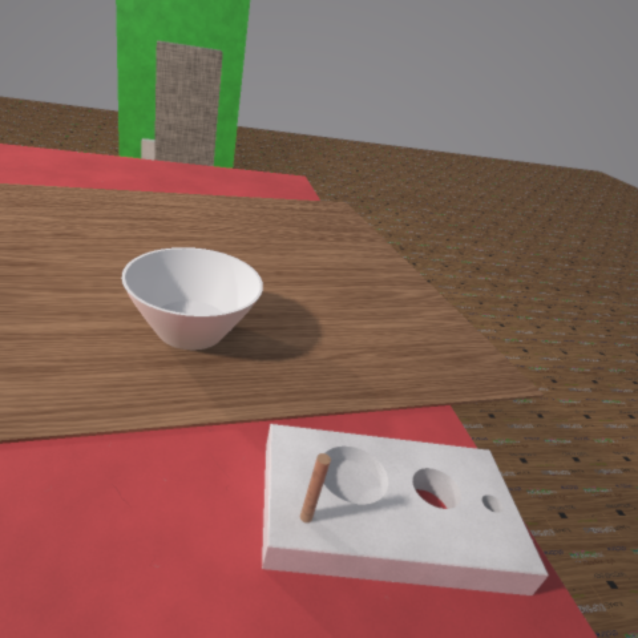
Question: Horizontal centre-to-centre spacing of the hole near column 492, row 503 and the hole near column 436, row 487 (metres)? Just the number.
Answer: 0.024

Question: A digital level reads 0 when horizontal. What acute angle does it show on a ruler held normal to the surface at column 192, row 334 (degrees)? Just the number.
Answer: 29

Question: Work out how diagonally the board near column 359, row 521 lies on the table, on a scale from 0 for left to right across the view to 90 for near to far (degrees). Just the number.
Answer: 4

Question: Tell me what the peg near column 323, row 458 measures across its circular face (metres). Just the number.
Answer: 0.005

